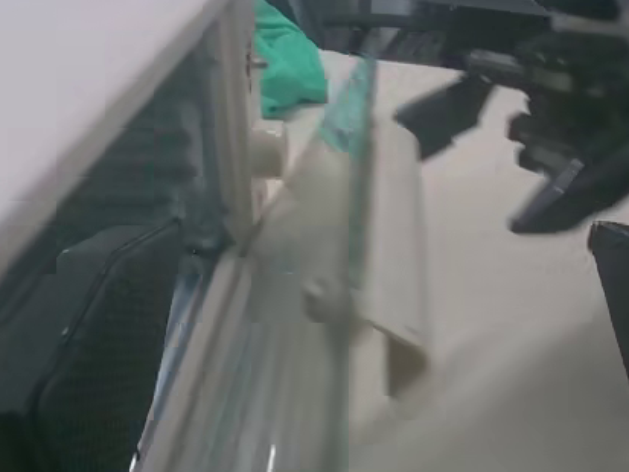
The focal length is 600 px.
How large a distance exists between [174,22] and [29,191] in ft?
0.394

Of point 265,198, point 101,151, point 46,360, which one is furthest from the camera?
point 265,198

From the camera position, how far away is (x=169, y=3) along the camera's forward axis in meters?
0.254

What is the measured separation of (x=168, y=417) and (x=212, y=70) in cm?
16.9

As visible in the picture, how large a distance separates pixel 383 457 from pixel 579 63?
20.6 centimetres

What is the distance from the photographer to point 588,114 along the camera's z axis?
22.9 cm

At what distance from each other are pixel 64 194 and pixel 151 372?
0.275 feet

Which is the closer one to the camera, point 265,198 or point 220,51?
point 220,51

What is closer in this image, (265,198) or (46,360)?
(46,360)

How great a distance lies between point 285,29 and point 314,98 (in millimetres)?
79

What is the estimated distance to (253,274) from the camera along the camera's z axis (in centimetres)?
37.9

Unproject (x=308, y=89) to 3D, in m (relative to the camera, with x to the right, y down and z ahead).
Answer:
(-0.006, -0.149, 0.604)

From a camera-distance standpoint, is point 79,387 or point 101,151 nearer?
point 79,387

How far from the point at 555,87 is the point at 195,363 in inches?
8.51

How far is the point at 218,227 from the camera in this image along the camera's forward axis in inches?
14.64

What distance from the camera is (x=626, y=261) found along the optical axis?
8.9 centimetres

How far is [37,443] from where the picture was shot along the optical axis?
0.194ft

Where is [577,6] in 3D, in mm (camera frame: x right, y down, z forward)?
(100, -87, 216)

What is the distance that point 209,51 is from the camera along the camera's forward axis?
0.295 m

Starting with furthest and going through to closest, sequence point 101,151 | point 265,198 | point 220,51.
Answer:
point 265,198 → point 220,51 → point 101,151

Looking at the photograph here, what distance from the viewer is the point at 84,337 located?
0.066 metres

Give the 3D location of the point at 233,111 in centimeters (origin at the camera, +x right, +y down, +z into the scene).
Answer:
(-4.3, -6.7, 32.1)

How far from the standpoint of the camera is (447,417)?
0.320 m
